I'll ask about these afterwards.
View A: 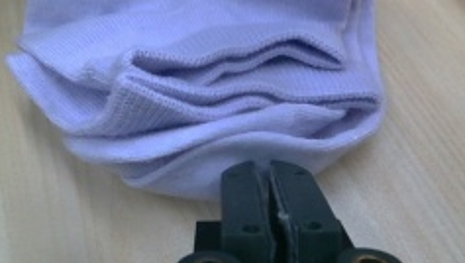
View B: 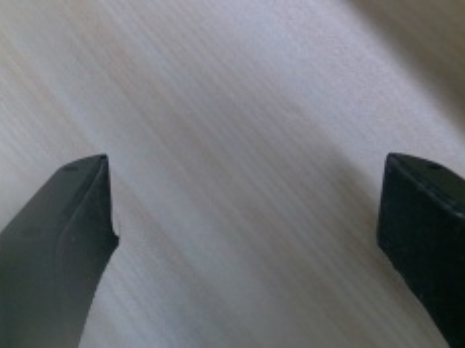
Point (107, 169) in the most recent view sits 100 millimetres from the camera.
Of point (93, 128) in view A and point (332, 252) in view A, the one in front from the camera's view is point (332, 252) in view A.
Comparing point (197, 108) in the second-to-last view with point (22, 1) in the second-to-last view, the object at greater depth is point (22, 1) in the second-to-last view.
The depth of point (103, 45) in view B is 142 millimetres.
